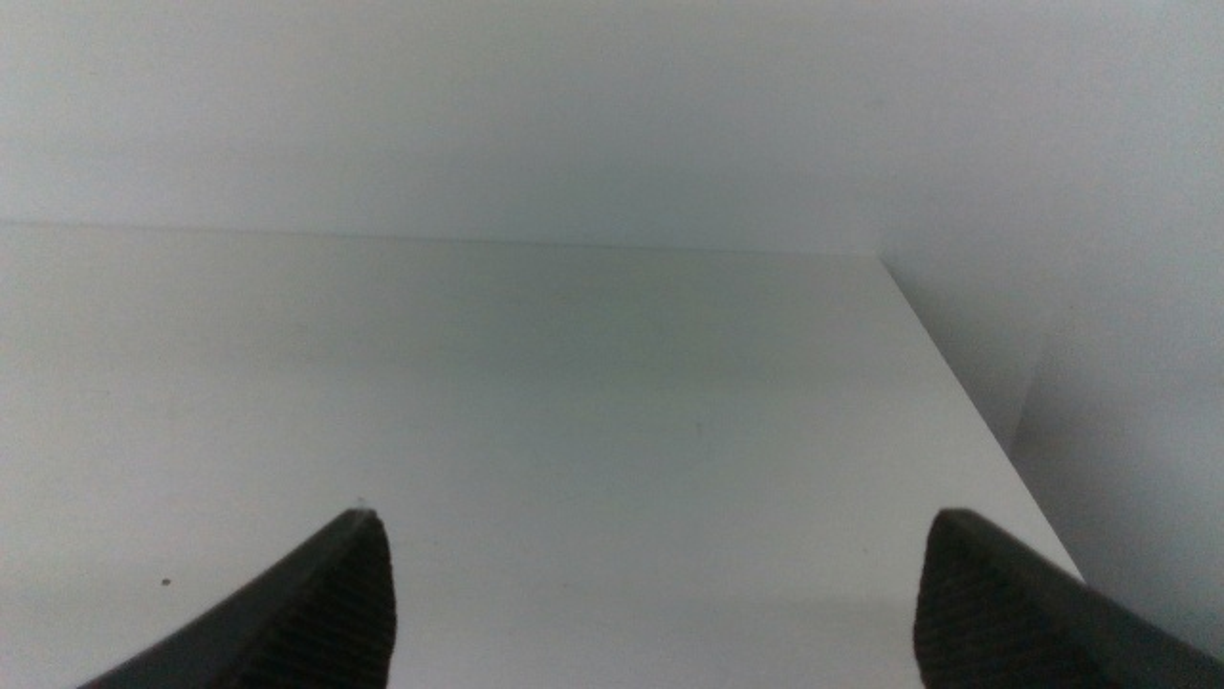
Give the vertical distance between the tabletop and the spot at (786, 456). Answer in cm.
0.0
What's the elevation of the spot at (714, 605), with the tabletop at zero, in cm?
0.0
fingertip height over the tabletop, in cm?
17.1
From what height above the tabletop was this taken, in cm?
25.6
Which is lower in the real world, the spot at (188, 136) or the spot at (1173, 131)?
spot at (188, 136)
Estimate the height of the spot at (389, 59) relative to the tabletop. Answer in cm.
12.3
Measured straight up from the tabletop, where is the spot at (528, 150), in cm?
6.7
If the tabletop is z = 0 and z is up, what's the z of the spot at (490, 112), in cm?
9.2
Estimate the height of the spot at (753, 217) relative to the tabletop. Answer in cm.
2.7
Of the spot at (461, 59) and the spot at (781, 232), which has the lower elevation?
spot at (781, 232)
